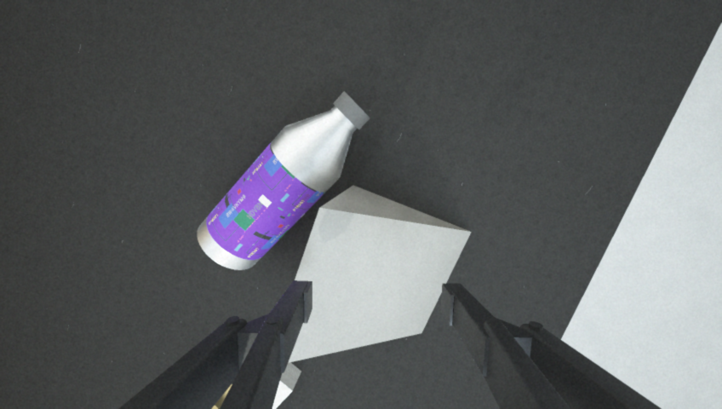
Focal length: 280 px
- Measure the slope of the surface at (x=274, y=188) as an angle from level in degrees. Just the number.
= 7
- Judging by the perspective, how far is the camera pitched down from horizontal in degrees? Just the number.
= 77
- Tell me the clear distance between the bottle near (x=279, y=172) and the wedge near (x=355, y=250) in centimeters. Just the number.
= 1.2
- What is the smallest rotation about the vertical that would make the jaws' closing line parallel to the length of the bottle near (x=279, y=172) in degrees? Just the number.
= 46
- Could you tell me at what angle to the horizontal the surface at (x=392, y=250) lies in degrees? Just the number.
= 43
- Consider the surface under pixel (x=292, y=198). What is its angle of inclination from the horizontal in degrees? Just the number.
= 37
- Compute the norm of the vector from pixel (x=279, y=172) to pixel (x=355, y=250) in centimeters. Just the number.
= 8.6
